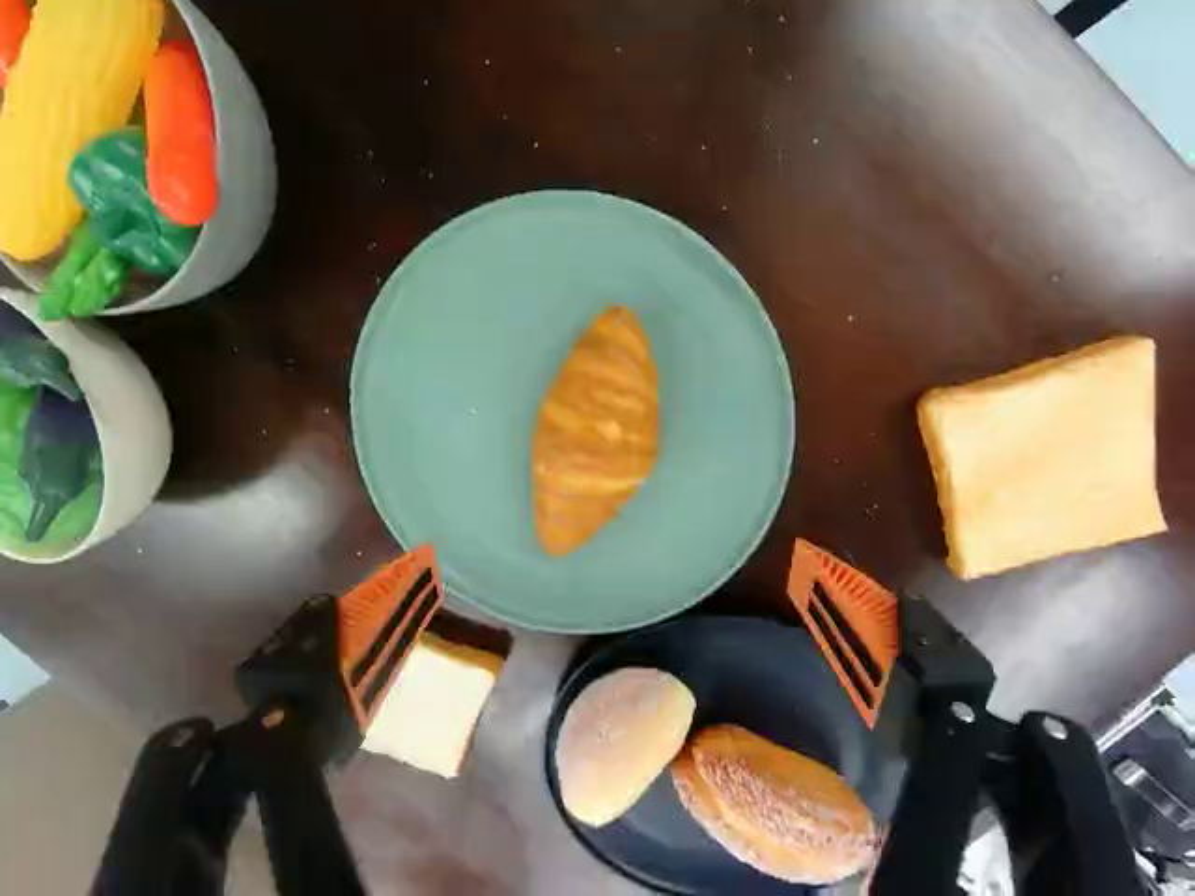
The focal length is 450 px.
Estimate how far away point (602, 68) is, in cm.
22.5
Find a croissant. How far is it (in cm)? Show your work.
Pixel: (598, 430)
Edge pixels: (595, 318), (595, 532)
Apparent span = 532 - 318 = 214 px
Physical span: about 11.9 cm
Distance from the camera = focal length * physical span / apparent span = 450 * 11.9 / 214 = 25.0 cm
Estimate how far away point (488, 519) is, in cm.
28.2
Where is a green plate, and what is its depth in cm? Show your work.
Pixel: (439, 392)
Edge pixels: (350, 412), (794, 412)
Apparent span = 794 - 350 = 444 px
Physical span: about 25.7 cm
Distance from the camera = focal length * physical span / apparent span = 450 * 25.7 / 444 = 26.0 cm
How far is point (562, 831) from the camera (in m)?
0.363
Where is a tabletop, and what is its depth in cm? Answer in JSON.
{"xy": [841, 112], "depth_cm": 21.8}
